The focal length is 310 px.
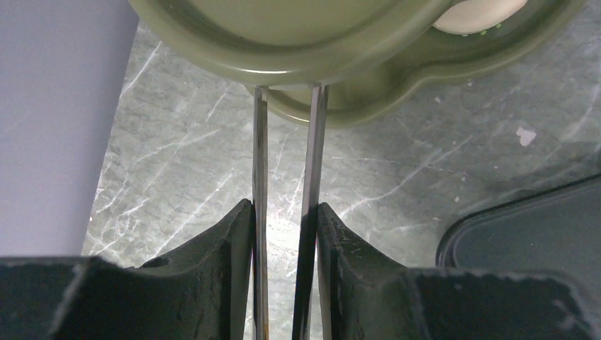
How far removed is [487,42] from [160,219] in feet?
0.997

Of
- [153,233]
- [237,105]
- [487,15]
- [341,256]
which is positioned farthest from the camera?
[153,233]

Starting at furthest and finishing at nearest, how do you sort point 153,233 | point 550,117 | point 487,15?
point 153,233 > point 550,117 > point 487,15

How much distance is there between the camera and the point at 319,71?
0.103 m

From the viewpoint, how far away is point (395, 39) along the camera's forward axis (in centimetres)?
9.5

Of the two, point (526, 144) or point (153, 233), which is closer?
point (526, 144)

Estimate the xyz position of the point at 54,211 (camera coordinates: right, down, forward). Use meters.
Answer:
(-0.244, 0.039, 0.301)

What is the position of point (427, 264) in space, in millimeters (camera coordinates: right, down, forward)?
(100, 73, 239)

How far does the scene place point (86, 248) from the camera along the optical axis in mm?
327

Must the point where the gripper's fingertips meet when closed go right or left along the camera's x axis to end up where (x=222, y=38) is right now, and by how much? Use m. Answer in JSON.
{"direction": "left", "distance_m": 0.022}

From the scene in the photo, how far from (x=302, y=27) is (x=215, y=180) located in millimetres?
194

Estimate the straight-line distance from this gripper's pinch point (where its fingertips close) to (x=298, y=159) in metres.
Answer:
0.107

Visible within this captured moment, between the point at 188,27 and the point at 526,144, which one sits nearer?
the point at 188,27

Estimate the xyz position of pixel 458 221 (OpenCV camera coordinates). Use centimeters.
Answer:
(11.9, 3.7, 22.8)

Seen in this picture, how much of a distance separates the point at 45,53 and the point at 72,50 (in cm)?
2.1

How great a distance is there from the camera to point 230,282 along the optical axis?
0.095 meters

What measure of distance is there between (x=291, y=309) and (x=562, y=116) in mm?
254

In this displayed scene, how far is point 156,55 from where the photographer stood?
271 mm

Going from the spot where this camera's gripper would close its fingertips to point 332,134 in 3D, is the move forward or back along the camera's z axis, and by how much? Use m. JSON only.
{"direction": "forward", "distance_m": 0.093}

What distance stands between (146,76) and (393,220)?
0.250 meters

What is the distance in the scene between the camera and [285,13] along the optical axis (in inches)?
4.24

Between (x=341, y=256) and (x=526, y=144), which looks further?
(x=526, y=144)

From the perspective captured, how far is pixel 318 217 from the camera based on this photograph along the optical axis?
5.28 inches

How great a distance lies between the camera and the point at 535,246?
217mm

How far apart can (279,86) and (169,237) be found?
239mm

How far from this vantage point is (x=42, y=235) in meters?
0.301

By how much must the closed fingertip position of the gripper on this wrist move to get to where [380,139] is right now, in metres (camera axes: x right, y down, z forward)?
(0.068, -0.042, 0.084)
